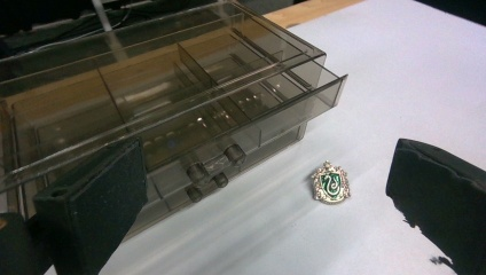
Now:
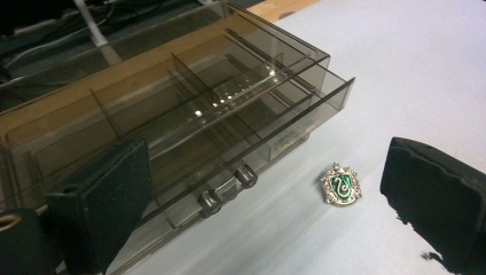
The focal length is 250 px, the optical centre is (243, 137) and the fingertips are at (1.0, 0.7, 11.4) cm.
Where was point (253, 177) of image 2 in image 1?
[242, 155]
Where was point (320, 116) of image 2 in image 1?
[312, 111]
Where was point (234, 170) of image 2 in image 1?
[223, 148]
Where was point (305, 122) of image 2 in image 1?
[296, 114]
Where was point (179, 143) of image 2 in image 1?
[173, 118]
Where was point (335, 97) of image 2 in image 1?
[326, 93]
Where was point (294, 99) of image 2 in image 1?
[288, 95]
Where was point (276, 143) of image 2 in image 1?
[268, 130]
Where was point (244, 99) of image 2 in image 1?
[236, 85]
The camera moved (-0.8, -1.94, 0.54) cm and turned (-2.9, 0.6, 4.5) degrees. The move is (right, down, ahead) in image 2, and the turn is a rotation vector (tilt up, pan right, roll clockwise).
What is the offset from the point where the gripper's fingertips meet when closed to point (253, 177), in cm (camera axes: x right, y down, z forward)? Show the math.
Match in image 1: (242, 155)
Lens distortion: small
Without the rotation = (242, 155) rotated by (2.9, -0.6, -4.5) degrees = (240, 142)
Shift in y = 142 - 177 = -35 px
Pixels from centre = 142 - 137 = 5 px
Depth = (focal length × move down - pixels from centre × move ahead) / shift = (250 × (-1.94) - 5 × 0.54) / (-35) = (-485 - 2.7) / (-35) = -487.7 / (-35) = 13.9 cm
Right of the camera = (x - centre x) × depth / focal length = (253 - 243) × 13.9 / 250 = 0.6 cm
Down from the camera = (y - centre y) × depth / focal length = (177 - 137) × 13.9 / 250 = 2.2 cm
From the fingertips = (right, down, depth) - fingertips = (0.6, 2.2, 13.9) - (1.0, 0.7, 11.4) = (-0.4, 1.5, 2.5) cm
Between the fingers? no
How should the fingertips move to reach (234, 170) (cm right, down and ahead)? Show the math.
Match in image 1: (223, 148)
Lens distortion: small
Without the rotation = (223, 148) rotated by (2.9, -0.6, -4.5) degrees = (221, 137)
Shift in y = 137 - 170 = -33 px
Pixels from centre = 137 - 137 = 0 px
Depth = (focal length × move down - pixels from centre × move ahead) / shift = (250 × (-1.94) - 0 × 0.54) / (-33) = (-485 - 0) / (-33) = -485 / (-33) = 14.7 cm
Right of the camera = (x - centre x) × depth / focal length = (234 - 243) × 14.7 / 250 = -0.5 cm
Down from the camera = (y - centre y) × depth / focal length = (170 - 137) × 14.7 / 250 = 1.9 cm
From the fingertips = (right, down, depth) - fingertips = (-0.5, 1.9, 14.7) - (1.0, 0.7, 11.4) = (-1.5, 1.2, 3.3) cm
Between the fingers? no
